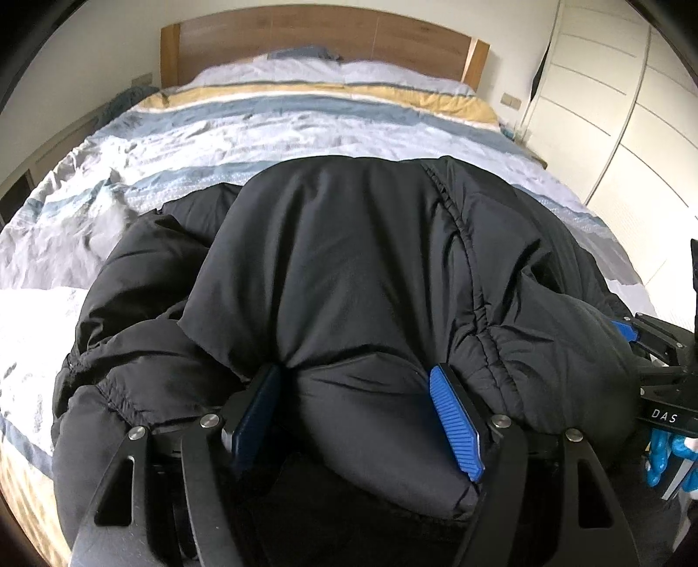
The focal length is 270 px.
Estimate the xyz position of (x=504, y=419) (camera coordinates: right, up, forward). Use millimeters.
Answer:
(47, -38, 68)

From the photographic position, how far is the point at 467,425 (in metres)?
0.069

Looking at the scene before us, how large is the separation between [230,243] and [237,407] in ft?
0.226

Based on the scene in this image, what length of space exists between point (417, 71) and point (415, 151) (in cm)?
111.2

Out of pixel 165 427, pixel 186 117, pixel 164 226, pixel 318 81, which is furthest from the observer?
pixel 318 81

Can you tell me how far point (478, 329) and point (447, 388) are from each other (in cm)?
3.3

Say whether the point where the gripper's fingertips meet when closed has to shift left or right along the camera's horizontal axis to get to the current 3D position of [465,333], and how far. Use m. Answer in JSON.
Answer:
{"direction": "right", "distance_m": 0.048}

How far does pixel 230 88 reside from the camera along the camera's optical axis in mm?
773

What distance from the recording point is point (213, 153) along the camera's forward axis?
0.388 meters

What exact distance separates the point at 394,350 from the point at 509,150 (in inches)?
39.23

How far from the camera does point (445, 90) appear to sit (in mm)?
949

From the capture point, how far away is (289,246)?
0.363 ft

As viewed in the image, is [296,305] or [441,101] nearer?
[296,305]

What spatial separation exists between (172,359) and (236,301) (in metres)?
0.039

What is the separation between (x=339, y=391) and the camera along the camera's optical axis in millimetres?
98

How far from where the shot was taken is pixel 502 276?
0.106m

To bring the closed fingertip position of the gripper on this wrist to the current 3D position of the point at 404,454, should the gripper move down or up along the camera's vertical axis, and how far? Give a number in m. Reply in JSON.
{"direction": "down", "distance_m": 0.019}

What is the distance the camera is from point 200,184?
319 millimetres

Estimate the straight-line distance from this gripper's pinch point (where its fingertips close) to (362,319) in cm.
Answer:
3.7

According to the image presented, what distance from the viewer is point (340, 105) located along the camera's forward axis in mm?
675

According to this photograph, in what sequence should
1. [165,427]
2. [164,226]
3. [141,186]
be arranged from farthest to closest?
[141,186], [164,226], [165,427]

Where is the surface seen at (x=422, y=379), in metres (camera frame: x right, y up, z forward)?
(0.028, -0.033, 0.104)

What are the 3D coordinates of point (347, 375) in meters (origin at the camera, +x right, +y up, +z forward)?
(-0.003, -0.030, 0.101)

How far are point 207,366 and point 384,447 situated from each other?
0.256 feet

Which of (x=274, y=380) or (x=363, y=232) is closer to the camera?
(x=274, y=380)

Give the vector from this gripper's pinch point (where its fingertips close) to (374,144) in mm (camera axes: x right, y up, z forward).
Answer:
(40, 348, 357)
